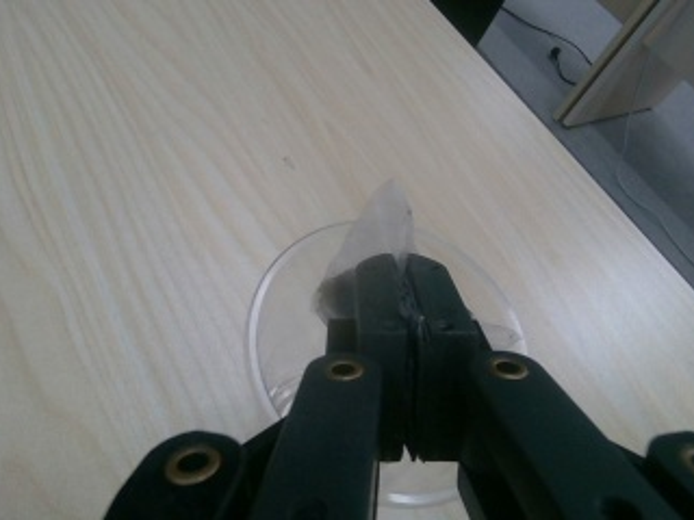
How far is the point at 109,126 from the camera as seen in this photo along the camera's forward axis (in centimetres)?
24.1

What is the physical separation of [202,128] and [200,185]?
0.132 feet

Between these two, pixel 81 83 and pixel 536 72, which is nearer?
pixel 81 83

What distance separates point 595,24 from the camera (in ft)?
6.439

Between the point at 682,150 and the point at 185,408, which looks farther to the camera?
the point at 682,150

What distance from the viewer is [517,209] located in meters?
0.289

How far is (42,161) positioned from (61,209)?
1.19 inches

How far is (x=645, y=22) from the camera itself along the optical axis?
122.0cm

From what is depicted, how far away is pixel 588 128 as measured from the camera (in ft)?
5.167

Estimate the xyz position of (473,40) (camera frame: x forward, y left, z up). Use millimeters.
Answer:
(1259, -342, 592)

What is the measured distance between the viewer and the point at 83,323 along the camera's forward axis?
186 mm

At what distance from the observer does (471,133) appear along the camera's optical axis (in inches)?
12.55

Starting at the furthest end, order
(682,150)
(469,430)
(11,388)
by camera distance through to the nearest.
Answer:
(682,150)
(11,388)
(469,430)

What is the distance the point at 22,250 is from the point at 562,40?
82.32 inches

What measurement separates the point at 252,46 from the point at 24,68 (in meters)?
0.129

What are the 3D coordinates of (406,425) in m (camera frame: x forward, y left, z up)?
(0.081, -0.010, -0.029)

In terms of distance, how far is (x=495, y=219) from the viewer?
0.279m

